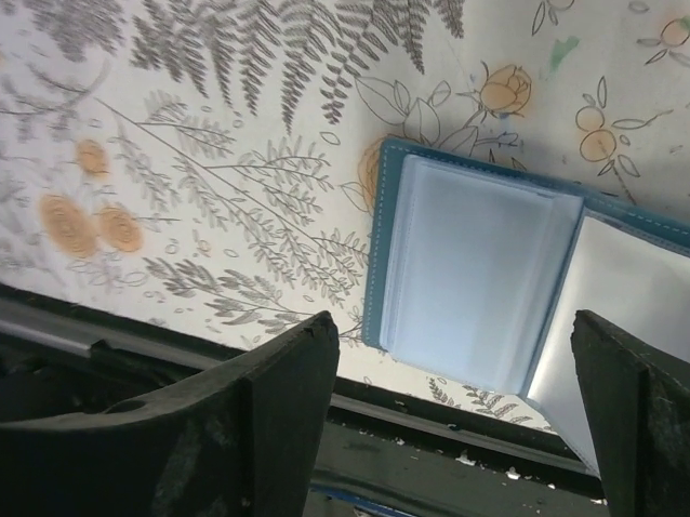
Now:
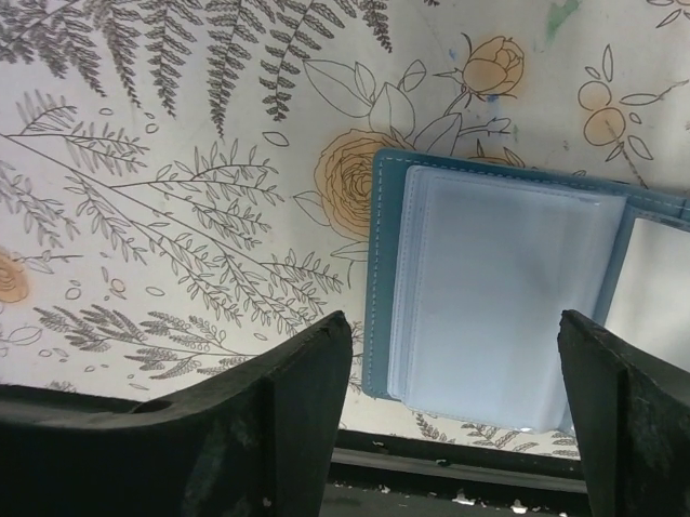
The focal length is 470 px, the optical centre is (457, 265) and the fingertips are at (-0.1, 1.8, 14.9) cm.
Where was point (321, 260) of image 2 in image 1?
[360, 239]
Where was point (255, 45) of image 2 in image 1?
[319, 63]
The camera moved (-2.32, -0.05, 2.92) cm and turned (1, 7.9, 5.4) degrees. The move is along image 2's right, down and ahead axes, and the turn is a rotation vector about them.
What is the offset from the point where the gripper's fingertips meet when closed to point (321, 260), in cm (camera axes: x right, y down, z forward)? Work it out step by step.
Match in image 1: (360, 239)
Lens distortion: small
Without the rotation = (360, 239) rotated by (-1, -7.9, -5.4) degrees = (288, 259)
Disparity in x = 288 - 321 = -33 px
Pixels from centre = 288 - 457 = -169 px
Depth = (focal length × move right - pixels from centre × move ahead) / disparity = (470 × (-2.32) - (-169) × 2.92) / (-33) = (-1090.4 - (-493.48)) / (-33) = -596.92 / (-33) = 18.1 cm
Right of the camera = (x - centre x) × depth / focal length = (321 - 457) × 18.1 / 470 = -5.2 cm
Down from the camera = (y - centre y) × depth / focal length = (260 - 265) × 18.1 / 470 = -0.2 cm
Offset = (right, down, depth) - fingertips = (-5.2, -0.2, 18.1) - (-0.1, 1.8, 14.9) = (-5.1, -2.0, 3.2) cm
Between the fingers? no
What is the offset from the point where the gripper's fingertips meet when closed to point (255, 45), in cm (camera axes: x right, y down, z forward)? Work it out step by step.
Match in image 1: (319, 63)
Lens distortion: small
Without the rotation = (319, 63) rotated by (-1, -7.9, -5.4) degrees = (227, 79)
Disparity in y = 79 - 45 = 34 px
Pixels from centre = 79 - 265 = -186 px
Depth = (focal length × move down - pixels from centre × move ahead) / disparity = (470 × (-0.05) - (-186) × 2.92) / 34 = (-23.5 - (-543.12)) / 34 = 519.62 / 34 = 15.3 cm
Right of the camera = (x - centre x) × depth / focal length = (255 - 457) × 15.3 / 470 = -6.6 cm
Down from the camera = (y - centre y) × depth / focal length = (45 - 265) × 15.3 / 470 = -7.2 cm
Offset = (right, down, depth) - fingertips = (-6.6, -7.2, 15.3) - (-0.1, 1.8, 14.9) = (-6.5, -9.0, 0.4) cm
Between the fingers? no
